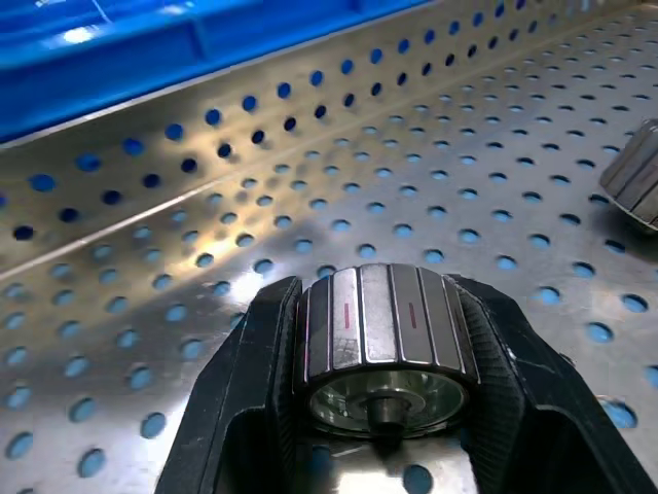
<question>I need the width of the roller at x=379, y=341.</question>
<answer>33 mm</answer>
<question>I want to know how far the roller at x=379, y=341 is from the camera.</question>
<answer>70 mm</answer>
